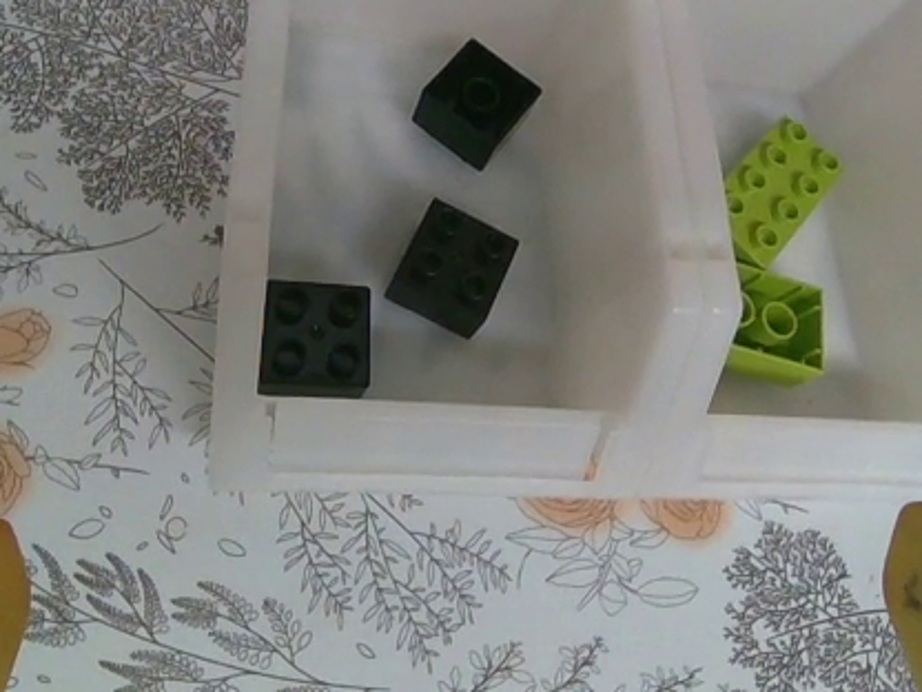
Prompt: Going 60 centimetres along the direction the fingers point: short of the green lego at (787,171) still? True or false?
Response: false

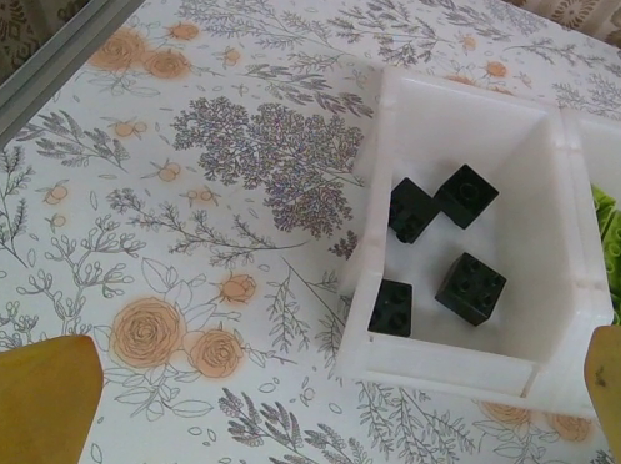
Prompt: Going 8 centimetres along the direction the fingers point: short of the dark block at (471,286) still? True or false?
Response: true

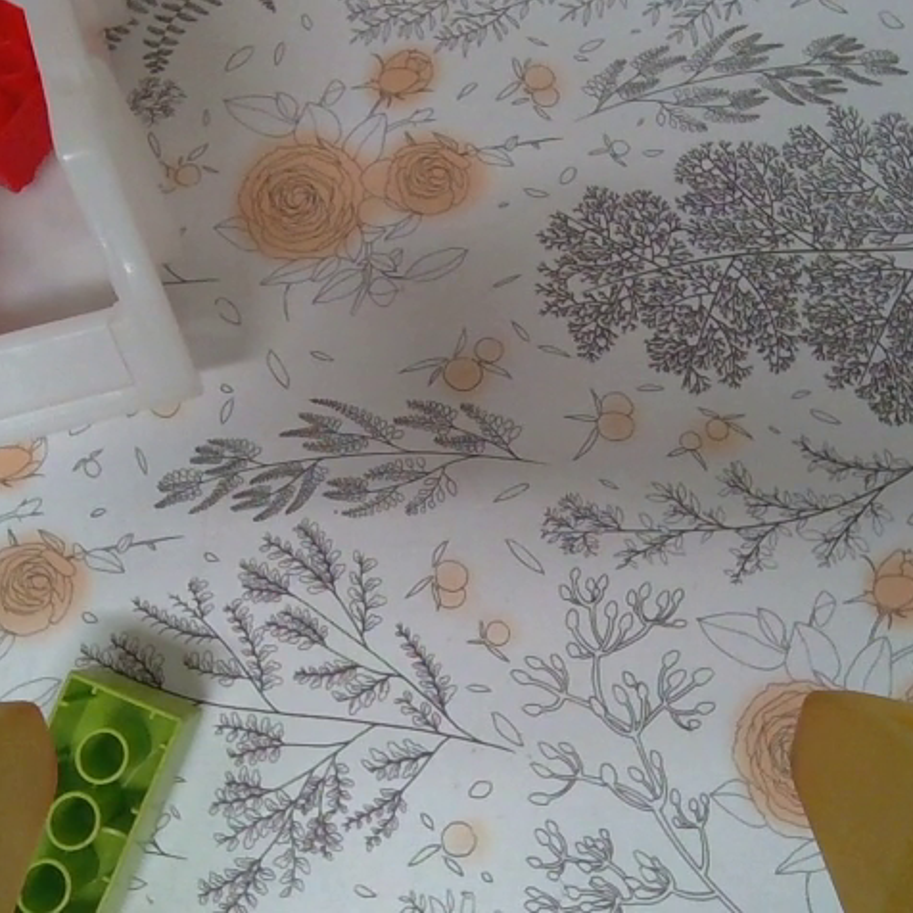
Prompt: Going 5 centimetres along the direction the fingers point: short of the white tray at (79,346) still? True or false?
Response: true

